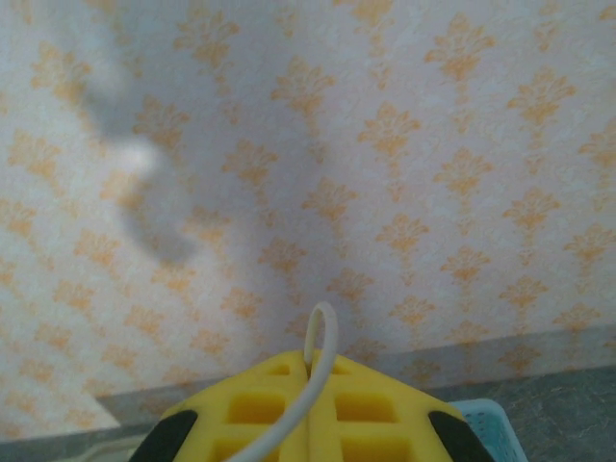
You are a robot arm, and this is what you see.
Relative to the camera, pixel (x=449, y=212) sits at a depth of 42 cm.
Looking through the camera, pixel (x=534, y=300) is about 48 cm away.
The segment joining pixel (x=196, y=117) and pixel (x=375, y=42) has a length of 18 cm.
The picture puts pixel (x=196, y=117) at a depth of 36 cm.
